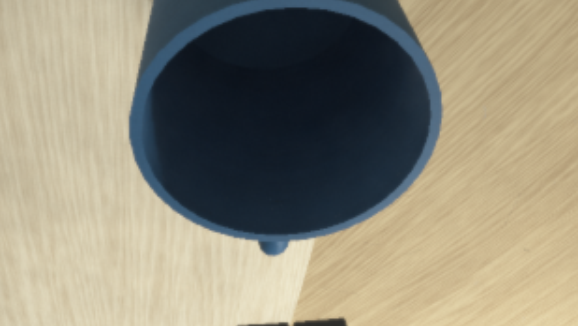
Relative to the camera, the mug near (281,79) sits at a depth of 22.9 centimetres.
The estimated depth of the point at (77,64) from the camera is 23.0 centimetres.
Going straight from the mug near (281,79) to the point at (348,253) covers 13.3 centimetres.
Seen from the camera, the point at (524,306) lies at a depth of 39.0 centimetres.
The point at (348,253) and the point at (403,79) differ in depth, and the closer of them is the point at (403,79).
From where the picture was taken, the point at (326,263) is about 33.2 centimetres away.
